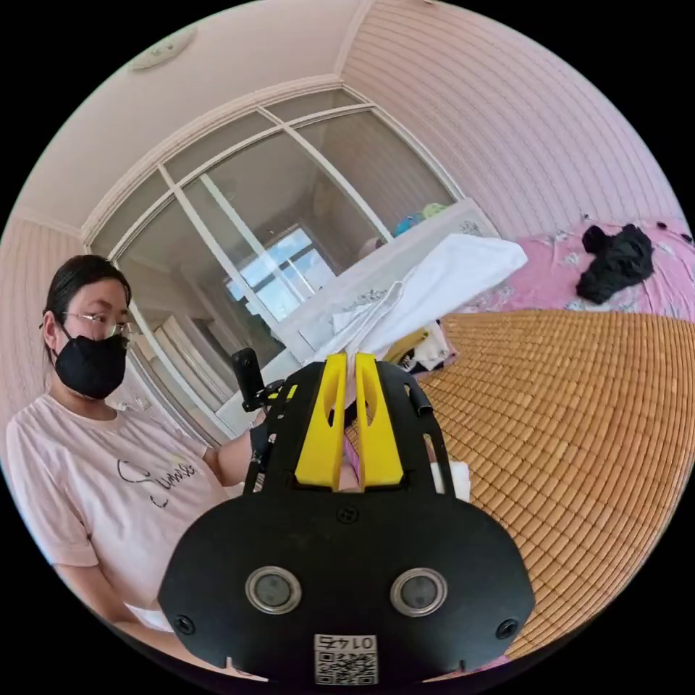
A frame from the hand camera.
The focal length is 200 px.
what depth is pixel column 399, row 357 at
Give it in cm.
The camera is 68 cm from pixel column 399, row 357.
